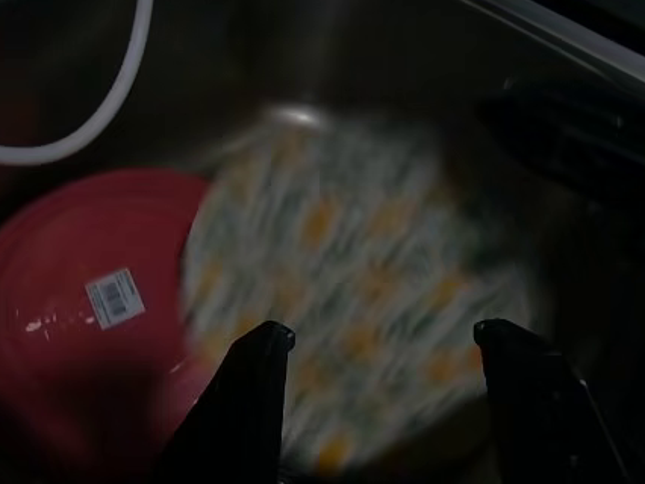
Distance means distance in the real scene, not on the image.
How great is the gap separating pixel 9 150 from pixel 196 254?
0.12 metres

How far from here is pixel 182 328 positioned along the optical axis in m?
0.36

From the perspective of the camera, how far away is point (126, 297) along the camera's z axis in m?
0.37

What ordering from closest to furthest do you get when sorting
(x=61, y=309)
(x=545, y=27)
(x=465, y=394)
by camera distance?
(x=465, y=394)
(x=61, y=309)
(x=545, y=27)

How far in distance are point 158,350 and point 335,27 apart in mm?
347

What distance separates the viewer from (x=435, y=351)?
0.31 m

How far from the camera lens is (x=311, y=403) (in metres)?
0.29

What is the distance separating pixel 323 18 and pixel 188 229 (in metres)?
0.27

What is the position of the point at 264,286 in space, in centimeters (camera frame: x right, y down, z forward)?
(-3.4, 2.6, 35.8)

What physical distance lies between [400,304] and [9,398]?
22.1cm

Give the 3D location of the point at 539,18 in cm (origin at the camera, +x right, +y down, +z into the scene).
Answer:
(17.7, -18.2, 50.0)

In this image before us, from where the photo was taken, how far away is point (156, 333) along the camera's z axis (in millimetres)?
356

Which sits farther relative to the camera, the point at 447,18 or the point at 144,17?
the point at 447,18

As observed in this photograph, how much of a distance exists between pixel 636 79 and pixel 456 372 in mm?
316

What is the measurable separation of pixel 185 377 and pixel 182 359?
0.01 m

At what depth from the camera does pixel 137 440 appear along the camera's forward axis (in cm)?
32.8

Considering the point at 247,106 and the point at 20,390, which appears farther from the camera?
the point at 247,106

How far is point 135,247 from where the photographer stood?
15.30 inches

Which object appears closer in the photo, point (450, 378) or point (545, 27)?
point (450, 378)

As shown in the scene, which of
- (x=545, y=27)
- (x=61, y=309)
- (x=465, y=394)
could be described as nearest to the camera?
(x=465, y=394)

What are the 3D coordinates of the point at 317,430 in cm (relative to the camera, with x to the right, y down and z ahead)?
(-0.3, 8.8, 28.3)

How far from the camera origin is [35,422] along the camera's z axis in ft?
1.08

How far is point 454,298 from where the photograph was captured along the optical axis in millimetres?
327
